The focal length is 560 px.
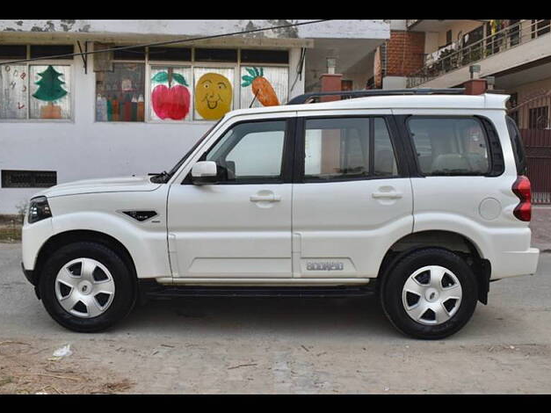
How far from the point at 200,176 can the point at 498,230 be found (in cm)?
249

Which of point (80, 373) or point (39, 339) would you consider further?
point (39, 339)

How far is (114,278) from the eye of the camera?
471 centimetres

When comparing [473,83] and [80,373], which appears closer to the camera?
[80,373]

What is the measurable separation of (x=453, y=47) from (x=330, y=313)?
1949 centimetres

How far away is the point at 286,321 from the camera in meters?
5.30

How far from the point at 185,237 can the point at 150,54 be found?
8340mm

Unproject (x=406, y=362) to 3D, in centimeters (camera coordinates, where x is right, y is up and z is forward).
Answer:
(100, -119, 427)

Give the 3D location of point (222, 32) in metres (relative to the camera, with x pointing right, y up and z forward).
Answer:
(-1.07, 3.52, 11.39)

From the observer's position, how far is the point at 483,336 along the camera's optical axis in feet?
16.2

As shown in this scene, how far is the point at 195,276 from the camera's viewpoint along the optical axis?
4731mm

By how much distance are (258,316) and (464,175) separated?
7.57 ft

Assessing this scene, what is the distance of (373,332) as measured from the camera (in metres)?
4.98

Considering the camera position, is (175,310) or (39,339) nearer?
(39,339)

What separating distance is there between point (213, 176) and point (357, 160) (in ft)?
4.01

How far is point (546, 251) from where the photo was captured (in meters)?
9.39

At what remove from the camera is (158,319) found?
5302mm

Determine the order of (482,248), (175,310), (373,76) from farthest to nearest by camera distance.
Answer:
(373,76) → (175,310) → (482,248)

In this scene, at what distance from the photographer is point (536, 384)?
3.88 metres

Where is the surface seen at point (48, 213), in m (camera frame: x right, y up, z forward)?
(-1.93, -0.06, 4.77)

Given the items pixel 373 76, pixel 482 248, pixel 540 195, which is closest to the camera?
pixel 482 248

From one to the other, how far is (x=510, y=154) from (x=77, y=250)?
3.71 meters

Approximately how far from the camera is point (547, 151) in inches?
541
